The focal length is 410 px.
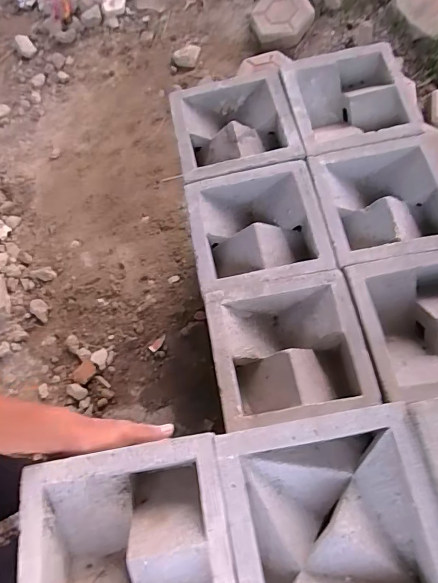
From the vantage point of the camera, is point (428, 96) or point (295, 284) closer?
point (295, 284)

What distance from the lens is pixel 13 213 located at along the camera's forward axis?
126.6cm

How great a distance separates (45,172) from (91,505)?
114.8cm

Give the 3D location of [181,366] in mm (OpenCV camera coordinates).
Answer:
(-99, 195, 1084)

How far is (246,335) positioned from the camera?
59.6 centimetres

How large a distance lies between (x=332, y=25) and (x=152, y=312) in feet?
4.06

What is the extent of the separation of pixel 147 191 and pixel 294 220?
0.76 m

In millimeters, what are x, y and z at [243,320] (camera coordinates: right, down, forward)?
(36, 42, 605)

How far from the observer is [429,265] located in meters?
0.60

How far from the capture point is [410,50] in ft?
4.57

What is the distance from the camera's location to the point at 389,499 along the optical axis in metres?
0.43

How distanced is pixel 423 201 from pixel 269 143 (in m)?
0.28

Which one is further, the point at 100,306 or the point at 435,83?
the point at 435,83

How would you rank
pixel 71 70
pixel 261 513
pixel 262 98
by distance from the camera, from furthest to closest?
pixel 71 70 > pixel 262 98 > pixel 261 513

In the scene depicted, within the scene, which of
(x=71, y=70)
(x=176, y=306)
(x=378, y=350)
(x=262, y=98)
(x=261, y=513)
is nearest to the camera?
(x=261, y=513)

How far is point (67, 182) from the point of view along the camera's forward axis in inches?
51.27

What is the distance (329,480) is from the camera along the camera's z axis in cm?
43.9

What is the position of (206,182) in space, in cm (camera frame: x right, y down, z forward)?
(-2.1, -17.7, 67.4)

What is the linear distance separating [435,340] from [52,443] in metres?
0.49

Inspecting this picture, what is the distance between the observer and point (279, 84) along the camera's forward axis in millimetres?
732

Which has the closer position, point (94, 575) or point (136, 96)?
point (94, 575)

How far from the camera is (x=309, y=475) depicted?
43.8 cm

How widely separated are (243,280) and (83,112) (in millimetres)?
1109
